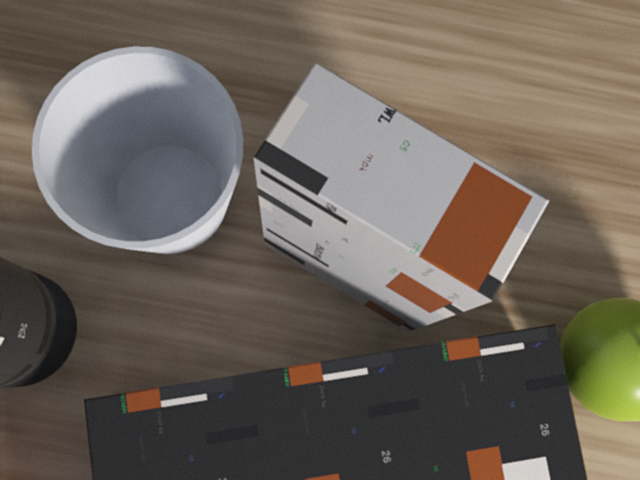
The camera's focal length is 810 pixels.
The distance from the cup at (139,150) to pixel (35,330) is 12.1 cm.
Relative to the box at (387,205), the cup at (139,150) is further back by 17.2 cm.
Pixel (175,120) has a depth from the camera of 40.7 cm.
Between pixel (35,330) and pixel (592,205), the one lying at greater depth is pixel (592,205).
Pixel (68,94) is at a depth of 34.9 cm.
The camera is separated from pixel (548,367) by 36.7 cm.
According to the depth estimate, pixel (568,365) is 39.7 cm from the camera.
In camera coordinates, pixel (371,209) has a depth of 26.0 cm.
